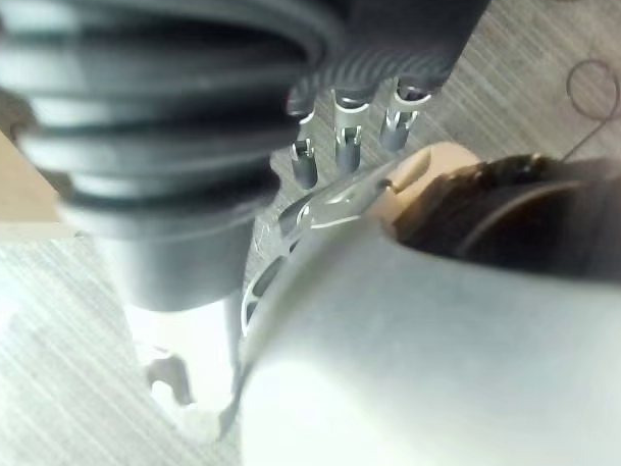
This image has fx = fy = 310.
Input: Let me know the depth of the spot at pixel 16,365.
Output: 26.7 inches
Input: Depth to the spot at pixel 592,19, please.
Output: 19.6 inches
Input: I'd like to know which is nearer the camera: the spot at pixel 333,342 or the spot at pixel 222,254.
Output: The spot at pixel 222,254
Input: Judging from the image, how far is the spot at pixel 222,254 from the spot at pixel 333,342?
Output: 2.3 inches
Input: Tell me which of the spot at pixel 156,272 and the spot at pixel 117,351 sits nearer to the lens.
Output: The spot at pixel 156,272
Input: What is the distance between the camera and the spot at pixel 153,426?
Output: 25.7 inches
